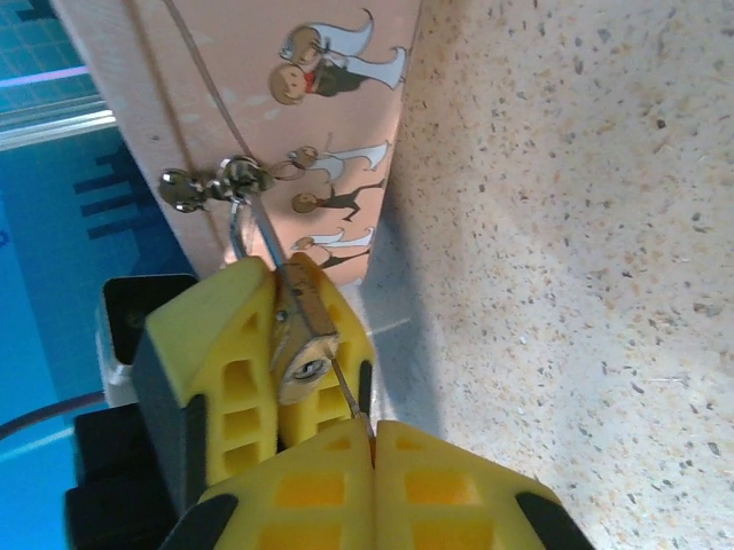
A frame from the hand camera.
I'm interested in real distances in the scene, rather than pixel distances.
dist pixel 673,528 to pixel 61,374: 78.3 centimeters
point-to-point distance pixel 479,430–pixel 543,75: 19.1 centimeters
pixel 317,191 camera distance: 16.8 centimeters
pixel 483,250 distance from lens: 18.7 centimeters
pixel 543,75 observed depth: 12.6 centimeters
more distant of pixel 224,152 / pixel 479,430: Pixel 479,430
Euclidean pixel 224,152–pixel 483,250: 10.8 centimeters
